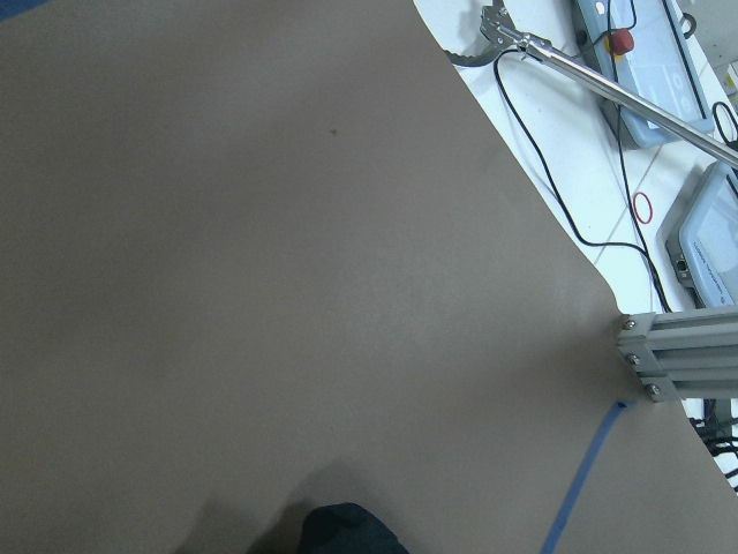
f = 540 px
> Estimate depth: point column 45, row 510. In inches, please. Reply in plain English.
From the lens, point column 45, row 510 is about 7.6 inches away.
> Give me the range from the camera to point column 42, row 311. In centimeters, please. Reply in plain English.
Along the camera's viewing axis, point column 42, row 311 is 20.4 centimeters out.
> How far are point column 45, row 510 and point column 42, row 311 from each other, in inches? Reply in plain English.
Point column 42, row 311 lies at a distance from point column 45, row 510 of about 2.9 inches.
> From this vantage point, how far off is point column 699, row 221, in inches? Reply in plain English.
Along the camera's viewing axis, point column 699, row 221 is 26.9 inches out.
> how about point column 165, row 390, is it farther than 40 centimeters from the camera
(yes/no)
no
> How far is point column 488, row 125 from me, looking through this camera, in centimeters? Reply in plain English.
From where the picture was taken, point column 488, row 125 is about 36.8 centimeters away.
